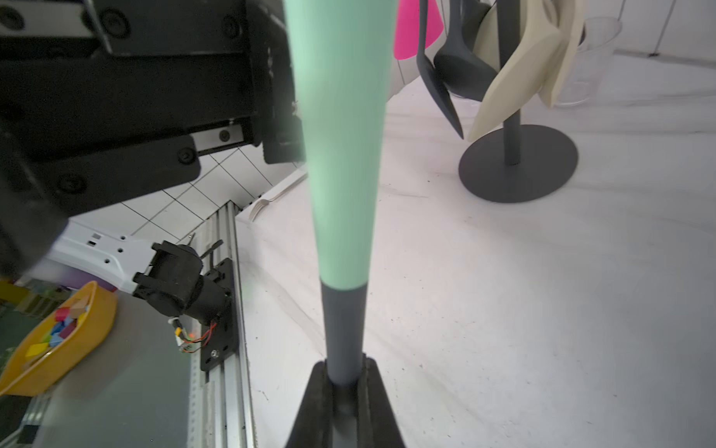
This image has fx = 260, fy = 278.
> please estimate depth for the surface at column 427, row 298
325 mm.
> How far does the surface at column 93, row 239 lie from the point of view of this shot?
325 mm.
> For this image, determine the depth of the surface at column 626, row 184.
308 mm.
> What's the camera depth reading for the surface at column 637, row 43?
420 mm.
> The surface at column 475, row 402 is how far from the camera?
251 mm.
